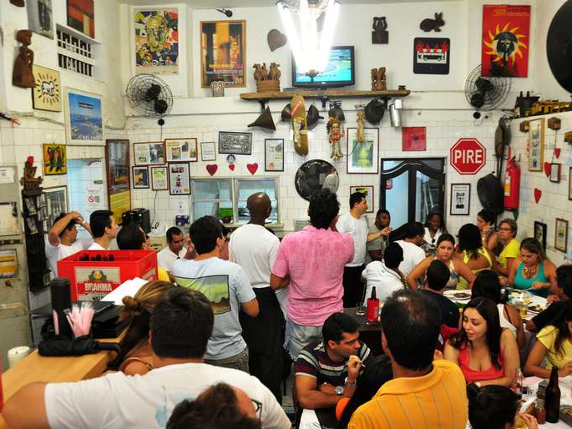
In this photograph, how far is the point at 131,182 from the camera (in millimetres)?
8273

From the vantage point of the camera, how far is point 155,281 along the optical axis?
2.51 m

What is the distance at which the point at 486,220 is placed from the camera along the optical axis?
6997 millimetres

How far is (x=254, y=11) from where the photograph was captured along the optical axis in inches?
321

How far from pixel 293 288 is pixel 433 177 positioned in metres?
4.97

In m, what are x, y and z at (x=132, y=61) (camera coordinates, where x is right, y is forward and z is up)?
(-2.47, 8.09, 2.46)

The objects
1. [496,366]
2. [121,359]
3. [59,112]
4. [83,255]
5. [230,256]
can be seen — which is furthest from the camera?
[59,112]

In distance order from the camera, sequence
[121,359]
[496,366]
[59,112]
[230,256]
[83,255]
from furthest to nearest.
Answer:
[59,112] → [230,256] → [496,366] → [83,255] → [121,359]

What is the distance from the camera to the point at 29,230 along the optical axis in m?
5.02

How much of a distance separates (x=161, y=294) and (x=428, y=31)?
7.11 m

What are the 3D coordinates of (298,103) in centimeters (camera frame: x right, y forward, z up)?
(18, 750, 165)

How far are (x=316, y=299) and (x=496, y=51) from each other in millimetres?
5899

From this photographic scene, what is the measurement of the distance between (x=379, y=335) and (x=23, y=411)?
3464mm

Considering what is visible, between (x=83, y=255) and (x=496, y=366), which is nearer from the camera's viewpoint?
(x=83, y=255)

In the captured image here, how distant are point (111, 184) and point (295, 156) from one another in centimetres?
288

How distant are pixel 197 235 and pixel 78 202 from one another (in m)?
4.37

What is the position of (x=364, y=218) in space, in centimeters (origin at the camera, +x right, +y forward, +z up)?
(116, 754, -6)

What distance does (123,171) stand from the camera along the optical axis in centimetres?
793

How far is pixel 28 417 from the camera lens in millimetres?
1494

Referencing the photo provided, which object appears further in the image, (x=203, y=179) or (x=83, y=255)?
(x=203, y=179)

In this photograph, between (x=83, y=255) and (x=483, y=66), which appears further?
(x=483, y=66)

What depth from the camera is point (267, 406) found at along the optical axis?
1808mm

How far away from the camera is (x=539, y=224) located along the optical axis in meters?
6.86
